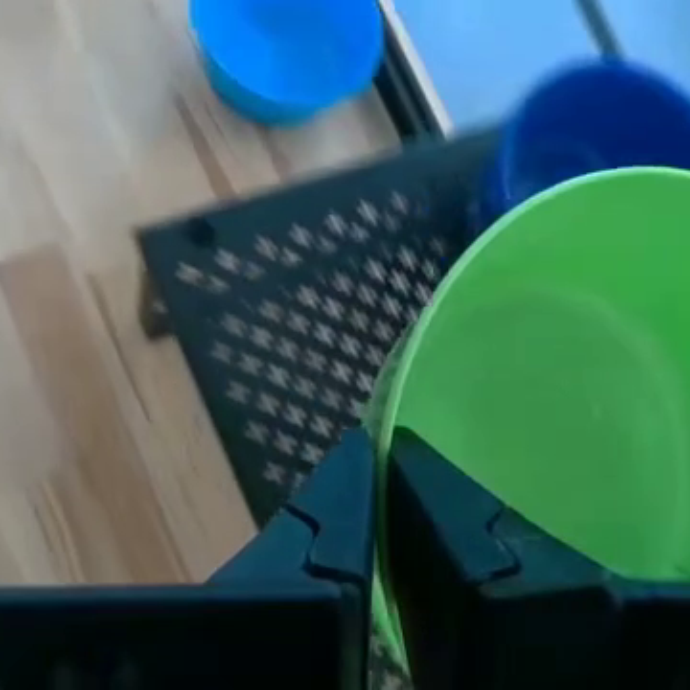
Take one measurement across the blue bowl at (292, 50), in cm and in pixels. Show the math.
True size: about 10.7 cm
Opposite edges: (206, 62), (378, 62)
Size in the image = 378 - 206 = 172 px
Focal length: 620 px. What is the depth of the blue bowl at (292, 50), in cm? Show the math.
Depth = focal length * true size / size in the image = 620 * 10.7 / 172 = 38.6 cm
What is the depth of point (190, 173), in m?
0.38
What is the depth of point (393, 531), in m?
0.09
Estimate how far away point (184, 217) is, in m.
0.23
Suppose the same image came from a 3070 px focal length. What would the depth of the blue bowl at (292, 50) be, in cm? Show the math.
Depth = focal length * true size / size in the image = 3070 * 10.7 / 172 = 191.0 cm
